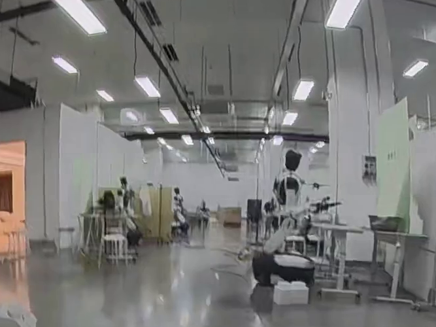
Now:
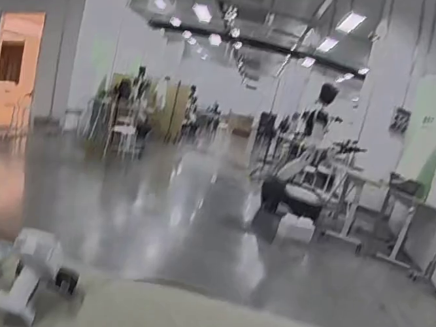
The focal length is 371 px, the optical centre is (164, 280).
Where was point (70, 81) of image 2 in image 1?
[58, 201]
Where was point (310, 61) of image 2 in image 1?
[279, 139]
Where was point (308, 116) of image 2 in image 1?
[279, 186]
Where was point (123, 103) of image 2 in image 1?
[111, 214]
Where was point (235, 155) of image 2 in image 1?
[230, 246]
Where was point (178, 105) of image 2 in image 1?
[164, 208]
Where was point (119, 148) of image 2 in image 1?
[113, 255]
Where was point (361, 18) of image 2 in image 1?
[312, 82]
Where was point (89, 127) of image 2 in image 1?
[84, 242]
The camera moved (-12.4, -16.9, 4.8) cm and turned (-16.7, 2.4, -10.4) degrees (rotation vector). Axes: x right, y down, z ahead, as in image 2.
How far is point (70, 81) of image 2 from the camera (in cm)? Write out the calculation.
Same point in image 1: (58, 201)
Lens distortion: too large to triangulate
Estimated depth ~ 600.4 cm
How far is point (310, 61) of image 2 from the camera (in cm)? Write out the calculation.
Same point in image 1: (279, 139)
Lens distortion: too large to triangulate
Estimated depth ~ 578.5 cm
